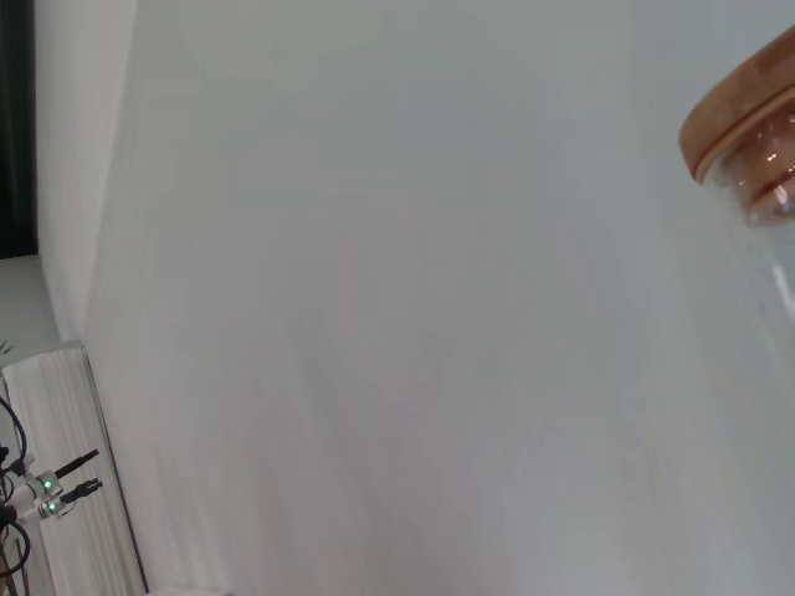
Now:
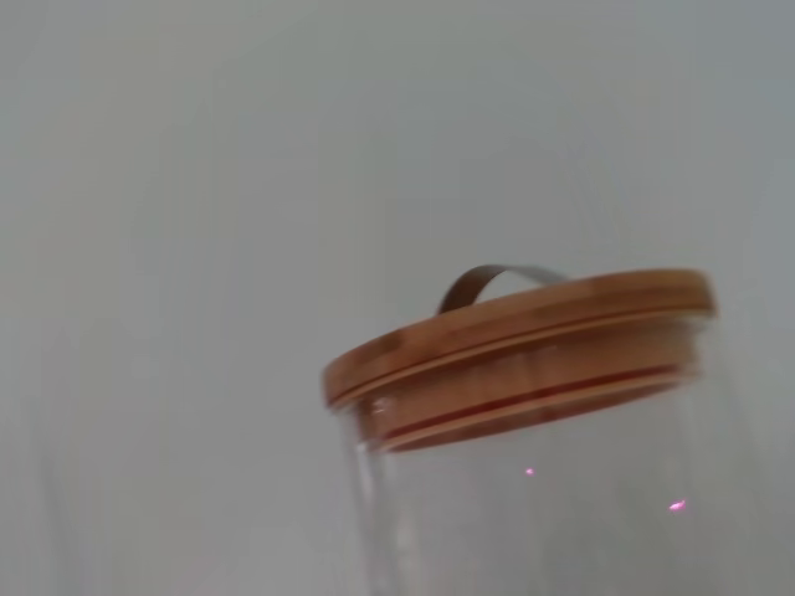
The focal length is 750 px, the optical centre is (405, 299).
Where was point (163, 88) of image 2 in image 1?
out of view
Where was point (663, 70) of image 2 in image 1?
out of view
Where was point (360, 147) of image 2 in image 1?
out of view
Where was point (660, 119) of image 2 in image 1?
out of view
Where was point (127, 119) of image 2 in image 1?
out of view
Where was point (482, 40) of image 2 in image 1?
out of view
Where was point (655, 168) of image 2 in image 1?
out of view
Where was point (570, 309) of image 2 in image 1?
out of view
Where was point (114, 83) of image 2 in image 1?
out of view
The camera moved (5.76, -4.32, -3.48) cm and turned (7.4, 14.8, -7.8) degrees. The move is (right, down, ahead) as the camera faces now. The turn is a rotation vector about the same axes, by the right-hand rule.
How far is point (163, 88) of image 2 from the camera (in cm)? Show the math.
In image 1: out of view, so can't triangulate
Depth ~ 57.1 cm
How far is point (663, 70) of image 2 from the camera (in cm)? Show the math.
In image 1: out of view, so can't triangulate
Depth ~ 32.9 cm
